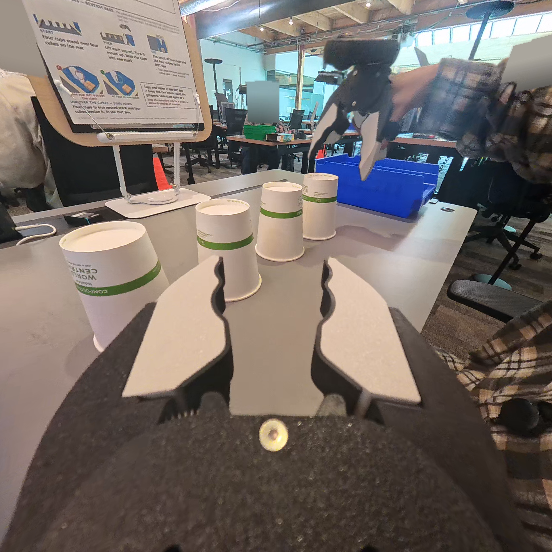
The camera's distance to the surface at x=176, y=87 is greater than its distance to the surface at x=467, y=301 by 12 cm.
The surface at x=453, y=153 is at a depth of 149 cm.
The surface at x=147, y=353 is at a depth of 7 cm.
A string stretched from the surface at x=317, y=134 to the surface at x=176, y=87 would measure 36 cm.
